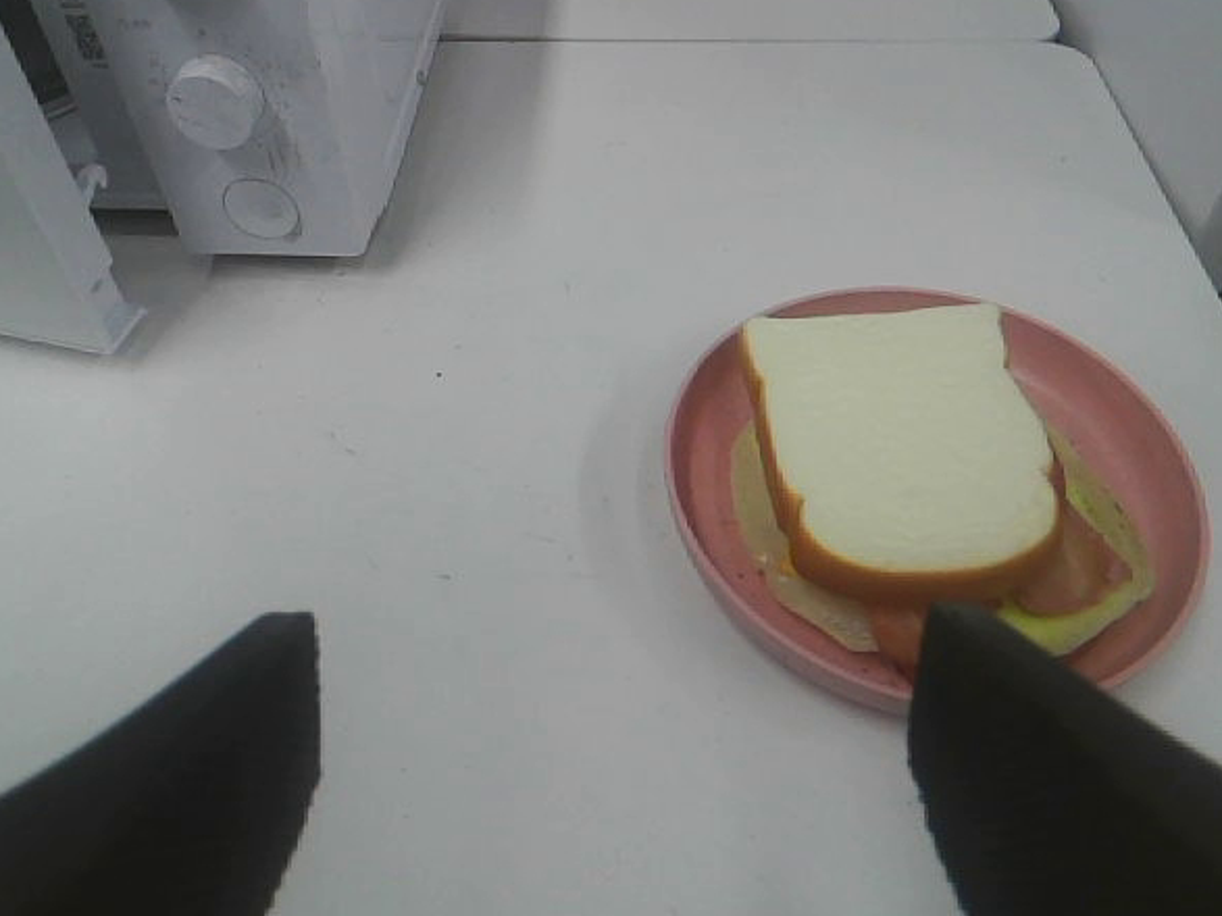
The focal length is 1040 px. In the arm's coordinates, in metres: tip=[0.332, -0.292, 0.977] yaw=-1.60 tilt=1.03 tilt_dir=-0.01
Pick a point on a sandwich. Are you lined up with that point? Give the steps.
Sandwich: at (902, 452)
Going straight down, the gripper lands: below the picture
Error right in the picture ≈ 0.107 m
Error up in the picture ≈ 0.175 m
Picture right, in the arm's axes = (cos(yaw), sin(yaw)) = (cos(-1.60), sin(-1.60)) = (-0.029, -1.000)
Picture up, in the arm's axes = (-sin(yaw), cos(yaw)) = (1.000, -0.029)
Move = error right × picture right + error up × picture up = 0.107 × (-0.029, -1.000) + 0.175 × (1.000, -0.029) = (0.172, -0.112) m
Target = tip + move = (0.332, -0.292) + (0.172, -0.112) = (0.504, -0.404) m
Length of the move = √(0.172² + (-0.112)²) = 0.205 m
Lined up (within 0.02 m)? 0.205 ≥ 0.02, so no
